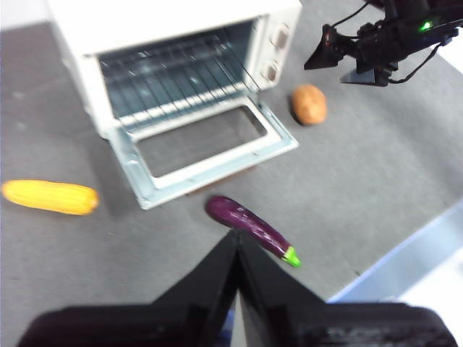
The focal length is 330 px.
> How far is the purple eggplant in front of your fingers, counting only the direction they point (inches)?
about 13.1 inches
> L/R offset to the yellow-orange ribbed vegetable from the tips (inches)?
left by 10.8 inches
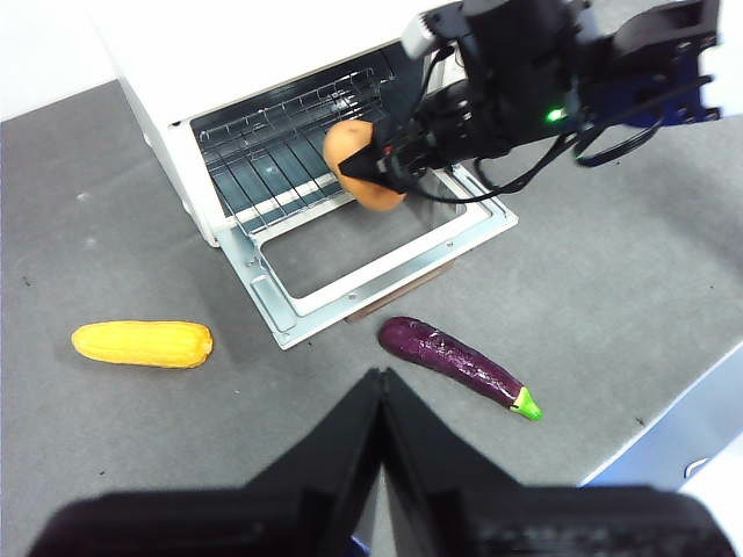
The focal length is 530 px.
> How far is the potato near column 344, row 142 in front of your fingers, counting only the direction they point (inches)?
about 15.9 inches
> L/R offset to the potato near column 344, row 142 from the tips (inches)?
left by 1.4 inches
